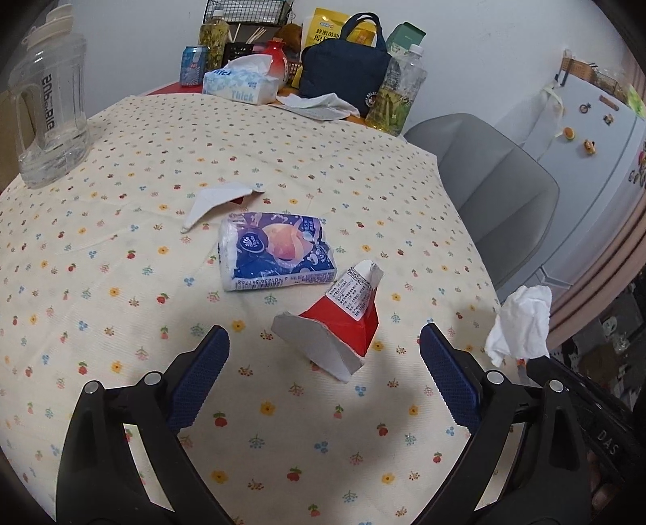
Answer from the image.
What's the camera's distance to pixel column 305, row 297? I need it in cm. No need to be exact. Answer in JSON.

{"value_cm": 16}

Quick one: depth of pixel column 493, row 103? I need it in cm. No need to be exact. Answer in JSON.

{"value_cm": 71}

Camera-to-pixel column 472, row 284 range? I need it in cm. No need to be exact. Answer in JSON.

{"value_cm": 23}

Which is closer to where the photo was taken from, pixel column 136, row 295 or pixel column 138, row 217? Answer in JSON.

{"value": "pixel column 136, row 295"}

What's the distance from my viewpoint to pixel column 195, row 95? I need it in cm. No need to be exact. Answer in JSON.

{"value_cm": 36}

